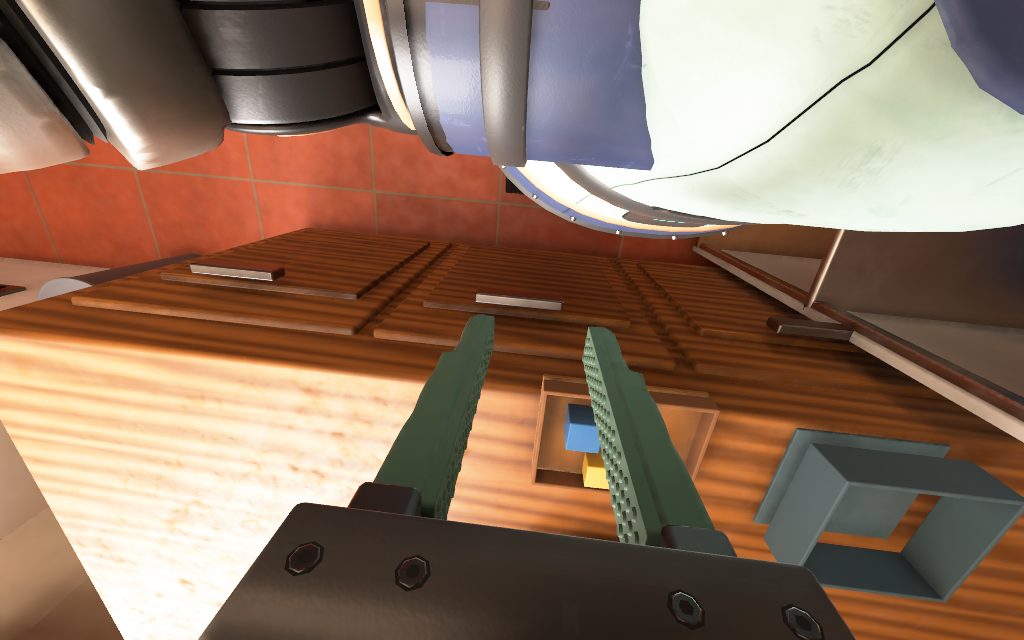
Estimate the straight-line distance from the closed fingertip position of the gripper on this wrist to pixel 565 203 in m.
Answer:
0.216

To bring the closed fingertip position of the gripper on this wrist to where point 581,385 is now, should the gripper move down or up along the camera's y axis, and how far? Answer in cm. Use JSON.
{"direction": "down", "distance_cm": 7.7}

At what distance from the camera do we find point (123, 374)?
1.844ft

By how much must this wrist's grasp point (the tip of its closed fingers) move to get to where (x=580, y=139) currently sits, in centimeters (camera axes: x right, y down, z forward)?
(1.3, -7.5, -3.0)

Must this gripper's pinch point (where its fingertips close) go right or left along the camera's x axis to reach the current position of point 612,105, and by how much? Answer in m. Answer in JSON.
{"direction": "right", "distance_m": 0.021}

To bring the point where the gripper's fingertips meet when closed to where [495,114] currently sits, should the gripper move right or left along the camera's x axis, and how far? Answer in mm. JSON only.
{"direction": "left", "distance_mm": 18}

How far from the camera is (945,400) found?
23.16 inches

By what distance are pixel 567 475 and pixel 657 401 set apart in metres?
0.179

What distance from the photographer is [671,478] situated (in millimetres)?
84

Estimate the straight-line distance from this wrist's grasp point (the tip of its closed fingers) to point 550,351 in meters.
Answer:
0.448

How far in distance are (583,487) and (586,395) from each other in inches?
6.10

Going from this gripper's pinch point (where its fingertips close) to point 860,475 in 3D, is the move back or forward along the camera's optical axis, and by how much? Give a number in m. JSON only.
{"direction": "forward", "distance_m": 0.264}

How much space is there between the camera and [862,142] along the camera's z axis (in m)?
0.091

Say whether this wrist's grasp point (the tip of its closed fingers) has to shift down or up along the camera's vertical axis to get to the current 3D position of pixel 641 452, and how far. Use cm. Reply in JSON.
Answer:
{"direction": "down", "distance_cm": 2.4}

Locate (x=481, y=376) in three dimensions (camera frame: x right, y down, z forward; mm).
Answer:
(-11, 20, 129)

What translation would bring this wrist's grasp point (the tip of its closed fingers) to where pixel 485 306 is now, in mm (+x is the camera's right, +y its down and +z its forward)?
(-64, -34, 552)

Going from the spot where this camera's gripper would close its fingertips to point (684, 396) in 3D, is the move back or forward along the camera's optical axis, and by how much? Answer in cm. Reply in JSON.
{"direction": "forward", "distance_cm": 31.4}

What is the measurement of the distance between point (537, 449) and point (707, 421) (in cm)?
22.3

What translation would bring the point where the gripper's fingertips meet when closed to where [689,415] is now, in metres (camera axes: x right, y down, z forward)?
(0.228, 0.121, 0.337)

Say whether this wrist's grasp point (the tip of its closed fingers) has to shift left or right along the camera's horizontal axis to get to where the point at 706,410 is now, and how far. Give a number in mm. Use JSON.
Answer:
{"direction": "right", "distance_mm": 228}
